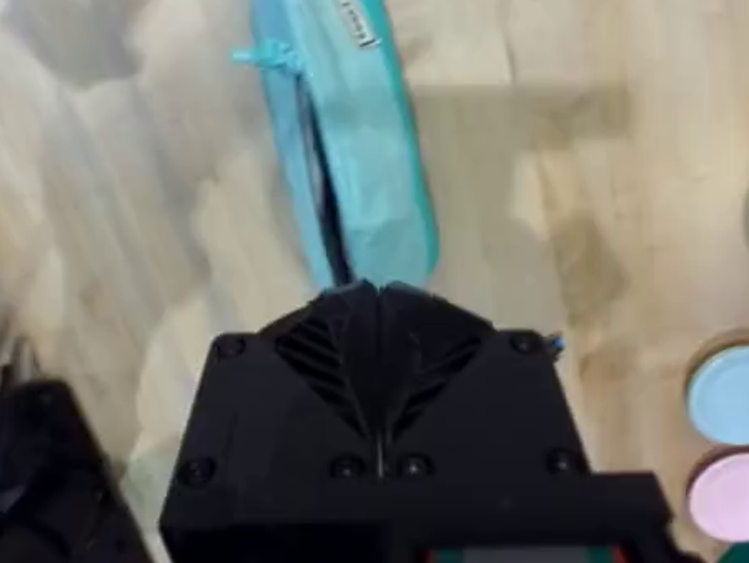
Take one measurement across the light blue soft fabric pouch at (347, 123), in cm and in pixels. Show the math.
Physical size ≈ 8.3 cm
Endpoints: (276, 141), (409, 108)
Size in the image = √((409 − 276)² + (141 − 108)²) = 137 px
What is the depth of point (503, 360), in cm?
15.0
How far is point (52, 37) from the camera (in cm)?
39.6
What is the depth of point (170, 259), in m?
0.438
